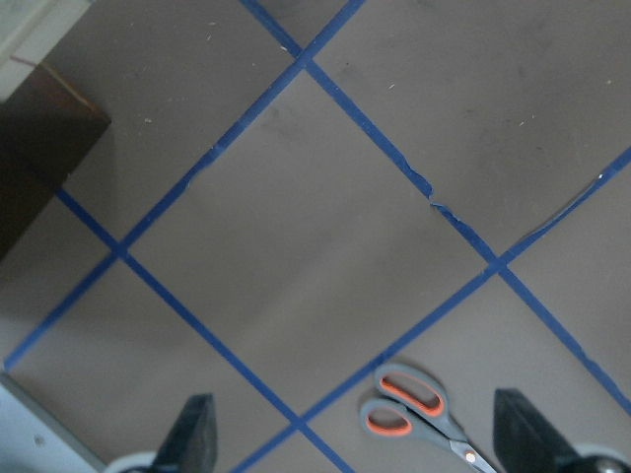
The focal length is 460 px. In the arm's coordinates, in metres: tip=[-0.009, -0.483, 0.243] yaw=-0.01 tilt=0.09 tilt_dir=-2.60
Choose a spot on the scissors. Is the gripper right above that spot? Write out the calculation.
Scissors: pixel (424, 419)
Going straight down, the gripper lands at: (353, 261)
Error right in the image ≈ 0.065 m
Error up in the image ≈ -0.153 m
Image right, in the arm's axes = (cos(yaw), sin(yaw)) = (cos(-0.01), sin(-0.01)) = (1.000, -0.010)
Image up, in the arm's axes = (-sin(yaw), cos(yaw)) = (0.010, 1.000)
Move = error right * image right + error up * image up = 0.065 * (1.000, -0.010) + (-0.153) * (0.010, 1.000) = (0.063, -0.154) m
Goal = tip + move = (-0.009, -0.483) + (0.063, -0.154) = (0.054, -0.637) m
Distance to move = sqrt(0.063^2 + (-0.154)^2) = 0.166 m
Lined up (within 0.02 m)? 0.166 >= 0.02, so no
